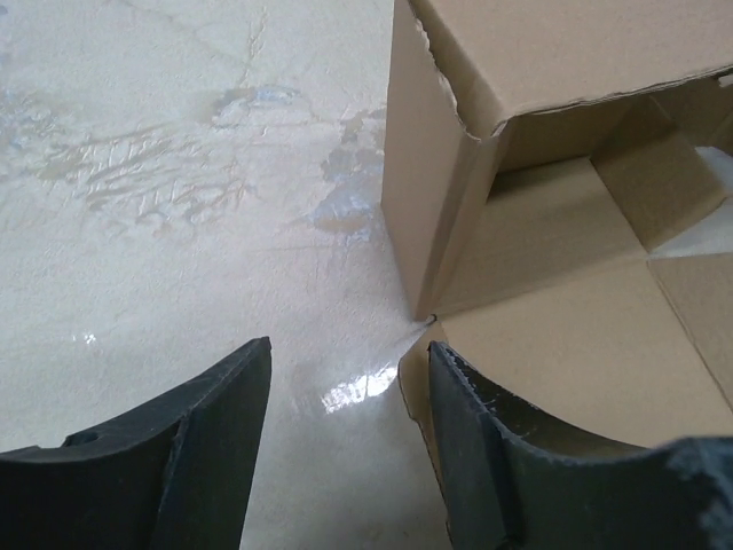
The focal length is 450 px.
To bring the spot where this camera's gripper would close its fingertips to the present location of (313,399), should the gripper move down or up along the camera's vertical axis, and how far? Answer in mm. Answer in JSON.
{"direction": "down", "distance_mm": 21}

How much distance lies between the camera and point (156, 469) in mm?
68

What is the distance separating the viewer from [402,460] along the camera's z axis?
0.163 metres

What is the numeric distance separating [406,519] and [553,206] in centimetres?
14.9

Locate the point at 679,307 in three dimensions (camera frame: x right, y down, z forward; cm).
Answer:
(13.4, 1.3, 19.3)

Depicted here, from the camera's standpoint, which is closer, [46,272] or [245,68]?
[46,272]

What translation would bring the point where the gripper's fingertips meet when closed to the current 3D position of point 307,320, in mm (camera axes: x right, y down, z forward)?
(-19, -8, 34)

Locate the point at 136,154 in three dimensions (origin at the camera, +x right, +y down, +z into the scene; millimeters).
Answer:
(-112, -59, 210)

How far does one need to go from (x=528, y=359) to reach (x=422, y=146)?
0.328 feet

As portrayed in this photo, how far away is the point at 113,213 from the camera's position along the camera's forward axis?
196 millimetres

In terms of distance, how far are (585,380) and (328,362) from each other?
0.103 m

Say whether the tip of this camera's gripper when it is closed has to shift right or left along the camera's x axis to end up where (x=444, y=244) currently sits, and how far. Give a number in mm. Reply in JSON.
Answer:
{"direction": "right", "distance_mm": 30}

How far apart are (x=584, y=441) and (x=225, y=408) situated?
7.3 cm

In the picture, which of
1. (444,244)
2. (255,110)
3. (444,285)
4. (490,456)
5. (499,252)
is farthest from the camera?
(255,110)

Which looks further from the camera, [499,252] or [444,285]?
[499,252]

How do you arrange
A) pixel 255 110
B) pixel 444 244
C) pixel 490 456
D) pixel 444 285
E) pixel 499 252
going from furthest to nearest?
pixel 255 110, pixel 499 252, pixel 444 285, pixel 444 244, pixel 490 456

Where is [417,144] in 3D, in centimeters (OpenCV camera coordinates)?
(1.3, -3.9, 13.0)

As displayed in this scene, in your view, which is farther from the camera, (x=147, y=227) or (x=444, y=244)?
(x=147, y=227)

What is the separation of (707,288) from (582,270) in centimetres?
5.7

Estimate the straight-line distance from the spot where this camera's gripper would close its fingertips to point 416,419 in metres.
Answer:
0.043

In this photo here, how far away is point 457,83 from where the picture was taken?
10.3 centimetres

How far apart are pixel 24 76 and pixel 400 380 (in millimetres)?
241

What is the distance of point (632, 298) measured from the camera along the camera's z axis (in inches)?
7.61

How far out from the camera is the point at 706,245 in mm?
206

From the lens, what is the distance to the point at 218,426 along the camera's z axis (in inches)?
3.77

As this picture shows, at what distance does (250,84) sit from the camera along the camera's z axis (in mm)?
230

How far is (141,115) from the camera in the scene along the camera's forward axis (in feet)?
0.718
